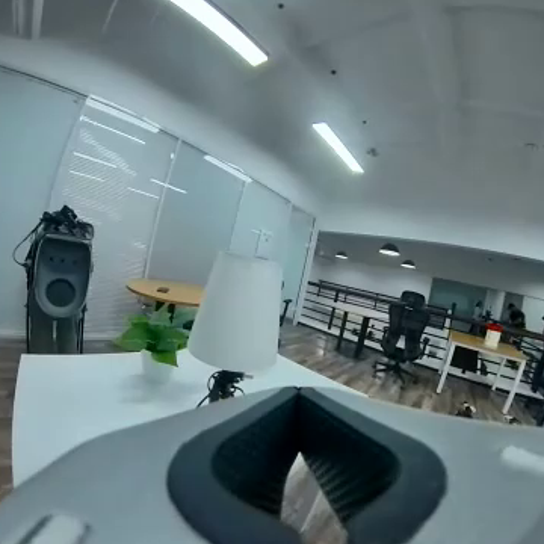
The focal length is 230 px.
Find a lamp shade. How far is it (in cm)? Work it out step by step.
Position in the image: (236, 324)
Edges: (228, 370), (250, 258)
Apparent size = sqrt((250 - 228)**2 + (370 - 258)**2) = 114 px
Actual size ~ 17.2 cm
Distance from the camera = focal length * actual size / apparent size = 230 * 17.2 / 114 = 34.7 cm
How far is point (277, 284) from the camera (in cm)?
36.9
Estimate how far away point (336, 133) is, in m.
2.353
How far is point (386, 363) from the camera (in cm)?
287.9
